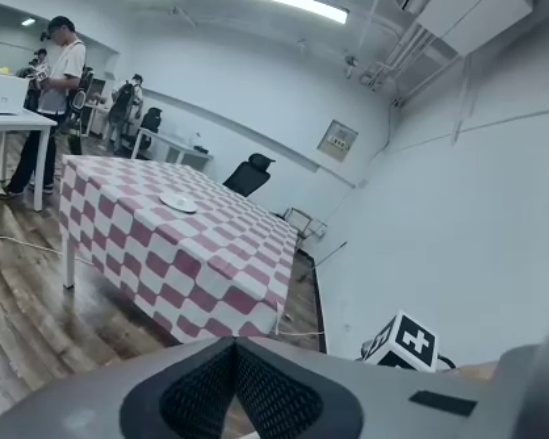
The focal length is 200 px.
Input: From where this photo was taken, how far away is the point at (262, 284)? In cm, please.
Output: 53.2 cm.
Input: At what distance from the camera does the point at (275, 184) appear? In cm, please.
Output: 338.6 cm.
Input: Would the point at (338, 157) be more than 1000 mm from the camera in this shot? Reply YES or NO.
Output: YES.
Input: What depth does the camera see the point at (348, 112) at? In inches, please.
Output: 120.5 in.
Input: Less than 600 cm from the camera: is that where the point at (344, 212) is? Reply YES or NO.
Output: YES.
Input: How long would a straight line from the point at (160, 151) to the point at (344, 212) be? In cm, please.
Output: 354.1 cm.
